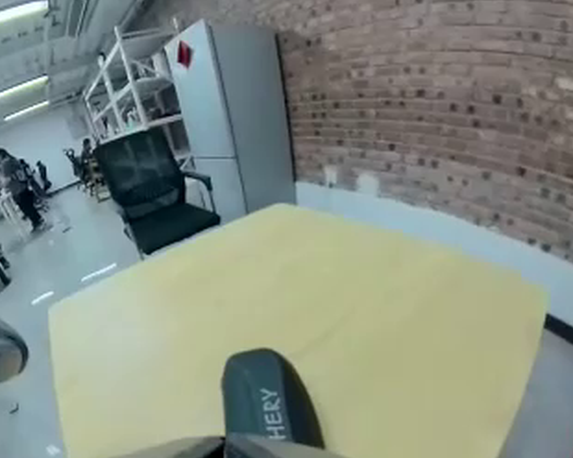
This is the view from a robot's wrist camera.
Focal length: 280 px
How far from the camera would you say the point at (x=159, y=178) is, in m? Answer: Close to 1.651 m.
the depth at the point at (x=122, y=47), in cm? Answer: Approximately 216.8 cm.
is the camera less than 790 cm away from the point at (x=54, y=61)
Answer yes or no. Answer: yes
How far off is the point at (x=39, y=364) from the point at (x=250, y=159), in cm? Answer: 182.7 cm
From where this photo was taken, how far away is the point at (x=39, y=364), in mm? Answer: The depth is 1068 mm.
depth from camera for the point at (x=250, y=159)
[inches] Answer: Roughly 73.1 in from the viewpoint.
